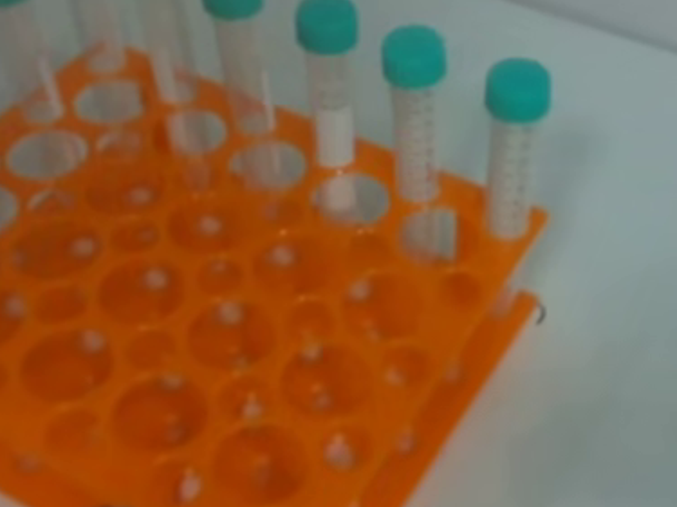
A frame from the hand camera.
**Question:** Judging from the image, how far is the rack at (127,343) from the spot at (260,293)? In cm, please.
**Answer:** 4.4 centimeters.

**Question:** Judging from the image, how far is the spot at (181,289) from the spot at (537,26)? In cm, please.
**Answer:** 27.6 centimeters.

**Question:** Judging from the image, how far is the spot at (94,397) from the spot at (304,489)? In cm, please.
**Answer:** 7.0 centimeters.

